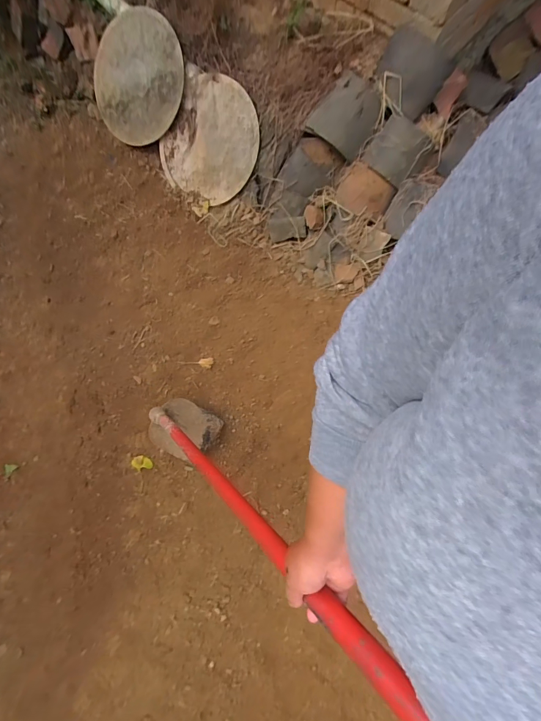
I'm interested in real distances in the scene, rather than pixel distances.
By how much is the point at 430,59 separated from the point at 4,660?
2193mm

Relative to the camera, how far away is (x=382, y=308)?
229mm

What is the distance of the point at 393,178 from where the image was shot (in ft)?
3.600

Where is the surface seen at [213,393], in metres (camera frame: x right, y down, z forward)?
(-0.186, 0.111, 1.154)

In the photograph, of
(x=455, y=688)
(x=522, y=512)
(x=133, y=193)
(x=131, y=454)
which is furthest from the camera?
(x=133, y=193)

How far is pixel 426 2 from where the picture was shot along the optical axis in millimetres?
954

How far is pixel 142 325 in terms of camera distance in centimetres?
121.3

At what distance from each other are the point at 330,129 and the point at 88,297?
95.0cm

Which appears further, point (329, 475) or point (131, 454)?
point (131, 454)

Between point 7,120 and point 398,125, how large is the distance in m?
1.460

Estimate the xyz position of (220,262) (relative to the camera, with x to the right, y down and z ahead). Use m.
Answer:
(-0.173, -0.336, 1.255)

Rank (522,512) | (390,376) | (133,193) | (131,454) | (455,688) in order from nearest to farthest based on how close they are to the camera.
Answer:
(522,512)
(455,688)
(390,376)
(131,454)
(133,193)

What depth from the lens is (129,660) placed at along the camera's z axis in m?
0.998

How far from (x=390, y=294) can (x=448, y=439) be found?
102 millimetres

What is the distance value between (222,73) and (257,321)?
0.763m

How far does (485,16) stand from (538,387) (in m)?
1.581

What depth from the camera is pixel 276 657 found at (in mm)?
1002

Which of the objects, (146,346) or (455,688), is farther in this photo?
(146,346)

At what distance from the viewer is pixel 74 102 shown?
1.329 metres

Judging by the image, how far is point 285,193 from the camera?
1196 mm

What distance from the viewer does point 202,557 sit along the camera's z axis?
3.432 ft

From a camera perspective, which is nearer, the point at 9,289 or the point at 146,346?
the point at 146,346

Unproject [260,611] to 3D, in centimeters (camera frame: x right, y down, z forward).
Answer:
(-3.0, 75.0, 102.3)
